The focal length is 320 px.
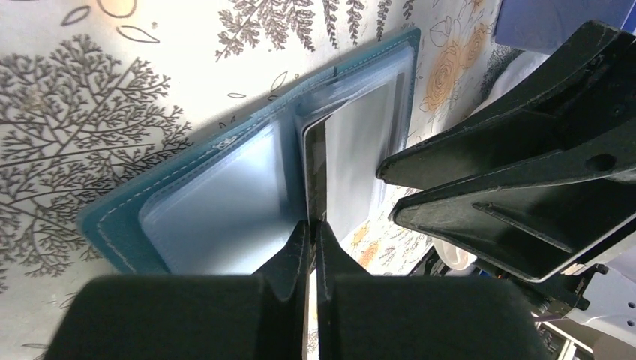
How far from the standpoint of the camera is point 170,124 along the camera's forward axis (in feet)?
0.31

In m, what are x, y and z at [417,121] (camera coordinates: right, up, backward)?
(0.064, 0.041, -0.212)

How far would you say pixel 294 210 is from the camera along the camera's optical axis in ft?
0.47

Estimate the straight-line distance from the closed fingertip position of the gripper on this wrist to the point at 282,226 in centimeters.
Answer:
1.6

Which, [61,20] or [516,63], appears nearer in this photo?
[61,20]

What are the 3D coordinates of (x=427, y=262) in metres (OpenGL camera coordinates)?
(0.134, -0.099, -0.399)

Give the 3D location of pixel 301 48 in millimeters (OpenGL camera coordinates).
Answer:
(-6, 49, -117)

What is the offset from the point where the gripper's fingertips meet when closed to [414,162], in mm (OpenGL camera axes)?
(51, 30, -17)

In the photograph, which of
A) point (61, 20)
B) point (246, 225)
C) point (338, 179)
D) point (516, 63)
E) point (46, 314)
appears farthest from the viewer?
point (516, 63)

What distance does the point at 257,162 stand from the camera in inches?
4.60

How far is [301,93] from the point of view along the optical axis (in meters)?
0.12

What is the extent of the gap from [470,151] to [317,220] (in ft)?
0.28

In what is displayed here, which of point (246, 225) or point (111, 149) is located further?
point (246, 225)

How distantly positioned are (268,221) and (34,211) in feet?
0.25

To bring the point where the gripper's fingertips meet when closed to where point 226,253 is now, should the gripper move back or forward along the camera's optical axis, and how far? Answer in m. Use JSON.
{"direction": "back", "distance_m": 0.027}

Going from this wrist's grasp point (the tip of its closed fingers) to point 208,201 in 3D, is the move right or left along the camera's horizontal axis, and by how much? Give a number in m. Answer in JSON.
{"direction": "left", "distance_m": 0.035}

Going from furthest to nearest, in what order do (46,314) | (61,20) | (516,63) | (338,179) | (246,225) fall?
(516,63), (338,179), (246,225), (46,314), (61,20)

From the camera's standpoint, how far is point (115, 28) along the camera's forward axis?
0.246 ft

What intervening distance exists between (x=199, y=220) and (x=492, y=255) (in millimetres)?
134

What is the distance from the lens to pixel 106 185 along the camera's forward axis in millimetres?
89

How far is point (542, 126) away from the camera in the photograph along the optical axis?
157mm

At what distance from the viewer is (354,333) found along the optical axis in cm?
3.1

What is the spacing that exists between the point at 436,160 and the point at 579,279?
12.56 inches

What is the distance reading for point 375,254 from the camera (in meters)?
0.27

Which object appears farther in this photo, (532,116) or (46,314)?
(532,116)

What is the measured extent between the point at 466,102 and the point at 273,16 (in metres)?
0.21

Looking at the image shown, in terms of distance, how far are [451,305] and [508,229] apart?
143mm
